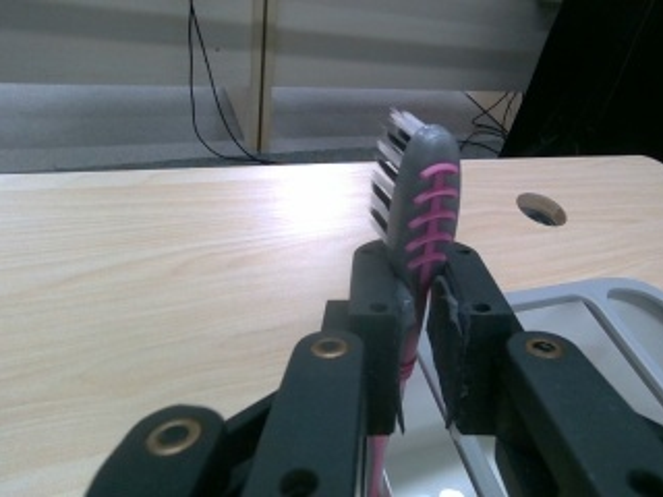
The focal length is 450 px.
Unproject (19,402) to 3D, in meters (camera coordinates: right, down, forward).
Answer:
(-0.146, 0.073, 0.224)

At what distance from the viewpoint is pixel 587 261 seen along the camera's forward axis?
1.189 ft

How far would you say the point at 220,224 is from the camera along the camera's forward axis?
33.2 cm

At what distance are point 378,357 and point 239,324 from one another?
204mm

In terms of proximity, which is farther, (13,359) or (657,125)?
(657,125)

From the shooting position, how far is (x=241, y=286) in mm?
292

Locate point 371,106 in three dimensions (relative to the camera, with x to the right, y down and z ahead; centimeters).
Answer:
(16.0, -55.4, 174.8)

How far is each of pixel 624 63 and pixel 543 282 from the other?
3.880 ft

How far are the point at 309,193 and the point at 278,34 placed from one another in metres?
1.115

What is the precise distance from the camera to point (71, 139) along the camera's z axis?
145.1cm

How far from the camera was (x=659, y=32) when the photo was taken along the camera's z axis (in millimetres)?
1071

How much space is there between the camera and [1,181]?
333 millimetres

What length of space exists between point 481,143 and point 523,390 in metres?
2.010

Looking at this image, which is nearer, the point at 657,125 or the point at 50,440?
the point at 50,440

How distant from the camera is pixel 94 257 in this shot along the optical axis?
294 millimetres

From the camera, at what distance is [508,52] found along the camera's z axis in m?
1.591

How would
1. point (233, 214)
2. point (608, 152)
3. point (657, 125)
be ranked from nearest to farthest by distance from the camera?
point (233, 214), point (657, 125), point (608, 152)

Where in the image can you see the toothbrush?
(421,212)
